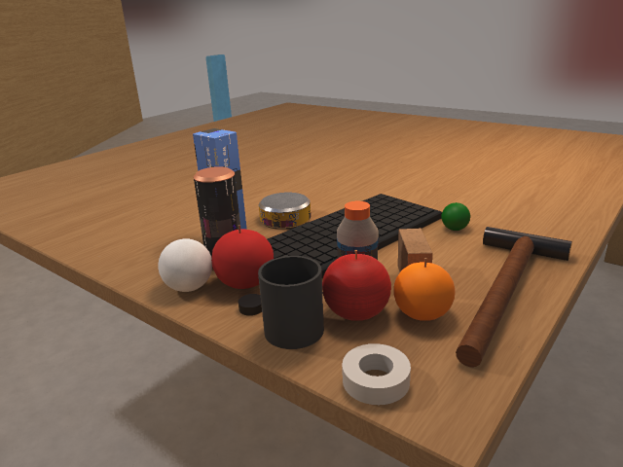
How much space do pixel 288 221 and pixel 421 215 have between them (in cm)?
21.0

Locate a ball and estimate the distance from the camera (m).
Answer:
(456, 216), 0.745 m

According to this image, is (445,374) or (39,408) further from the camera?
(39,408)

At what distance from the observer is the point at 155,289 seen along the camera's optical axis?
0.649 m

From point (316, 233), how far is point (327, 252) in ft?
0.197

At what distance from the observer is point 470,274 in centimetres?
64.6

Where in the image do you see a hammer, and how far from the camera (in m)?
(504,286), 0.570 m

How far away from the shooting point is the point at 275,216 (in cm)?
79.2

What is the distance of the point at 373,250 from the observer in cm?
60.3

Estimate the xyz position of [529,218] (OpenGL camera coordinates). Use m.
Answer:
(0.347, 0.024, -0.800)

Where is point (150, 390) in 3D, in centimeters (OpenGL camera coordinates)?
(-48.8, -47.6, -152.1)

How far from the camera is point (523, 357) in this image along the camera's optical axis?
0.495 meters

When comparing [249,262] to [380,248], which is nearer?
[249,262]

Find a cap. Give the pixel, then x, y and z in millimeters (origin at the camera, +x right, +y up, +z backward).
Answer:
(250, 305), at (-71, -83, -584)

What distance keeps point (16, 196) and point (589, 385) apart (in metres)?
1.560

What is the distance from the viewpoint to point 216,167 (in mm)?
667

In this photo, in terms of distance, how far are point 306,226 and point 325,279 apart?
228 millimetres

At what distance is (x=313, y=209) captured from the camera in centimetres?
87.5

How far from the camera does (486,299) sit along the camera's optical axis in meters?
0.552
